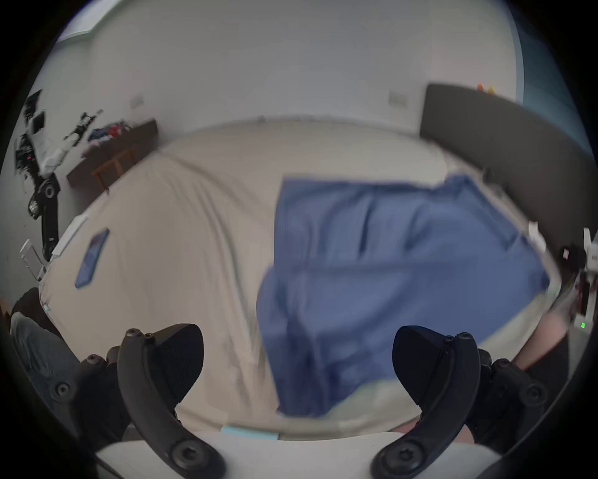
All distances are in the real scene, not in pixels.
[request] How far from the point at (x=386, y=274) is the point at (x=412, y=237)? Reply in plain English.
[reply] About 10.1 cm apart.
[request] Which is closer to the camera if you compare the point at (x=412, y=237) and the point at (x=244, y=282)? Reply in plain English.
[reply] The point at (x=244, y=282) is closest.
[request] Give me the depth of the point at (x=273, y=173). Reply in plain English.
[reply] Its depth is about 40.8 cm.
[request] I want to know how far the point at (x=330, y=273) is from the camera. Reply in plain English.
[reply] I'd estimate 21.2 cm.
[request] Estimate how far the point at (x=381, y=253) lies from the point at (x=211, y=302) in the physical scene. Reply in plain English.
[reply] Close to 23.4 cm.
[request] How far is the point at (x=381, y=253) from where the picture was taken? Reply in plain English.
[reply] That's 23.3 cm.
[request] Next, the distance between the point at (x=330, y=273) and the point at (x=244, y=282). Reply in plain English.
[reply] ~10.7 cm
[request] Along the viewing direction, how far away is the point at (x=386, y=274)? Reply in plain English.
[reply] Maybe 20.4 cm.
